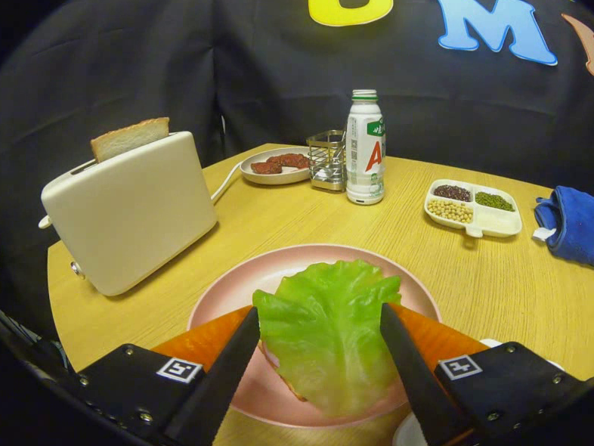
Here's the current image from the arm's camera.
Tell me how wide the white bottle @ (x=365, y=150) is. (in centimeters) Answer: Maybe 6.0 cm.
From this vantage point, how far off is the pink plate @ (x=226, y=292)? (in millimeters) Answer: About 208 mm.
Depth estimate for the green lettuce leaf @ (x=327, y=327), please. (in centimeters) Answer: Its depth is about 13.8 cm.
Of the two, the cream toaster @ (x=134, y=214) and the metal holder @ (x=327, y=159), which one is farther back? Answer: I'd go with the metal holder.
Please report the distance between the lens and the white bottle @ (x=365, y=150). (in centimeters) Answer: Estimated at 34.0 cm.
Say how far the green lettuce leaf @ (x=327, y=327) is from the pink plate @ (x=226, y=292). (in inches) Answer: They're about 4.7 in apart.
